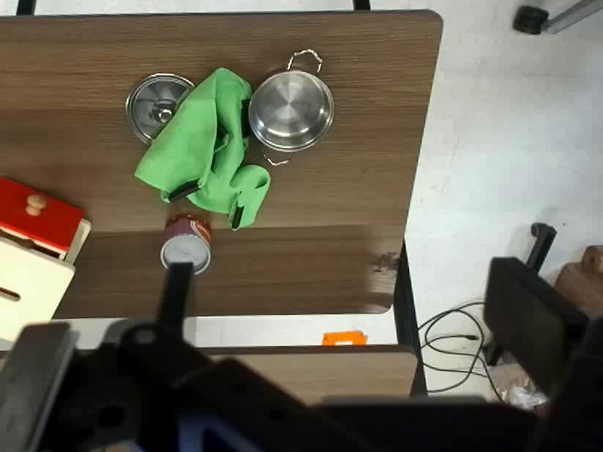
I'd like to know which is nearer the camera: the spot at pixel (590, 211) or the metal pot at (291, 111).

metal pot at (291, 111)

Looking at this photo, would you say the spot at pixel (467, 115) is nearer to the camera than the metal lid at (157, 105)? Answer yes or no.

No

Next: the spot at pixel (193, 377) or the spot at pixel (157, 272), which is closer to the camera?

spot at pixel (193, 377)

